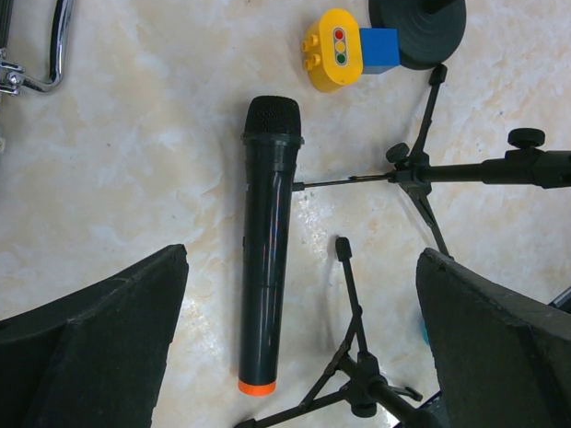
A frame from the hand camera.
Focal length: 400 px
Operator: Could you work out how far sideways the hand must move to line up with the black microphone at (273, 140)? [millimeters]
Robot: Left 19 millimeters.
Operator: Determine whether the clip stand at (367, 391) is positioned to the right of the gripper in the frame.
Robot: Yes.
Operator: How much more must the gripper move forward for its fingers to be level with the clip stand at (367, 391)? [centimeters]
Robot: 1.2 centimeters.
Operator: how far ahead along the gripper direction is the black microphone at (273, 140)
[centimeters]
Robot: 15.0 centimeters.
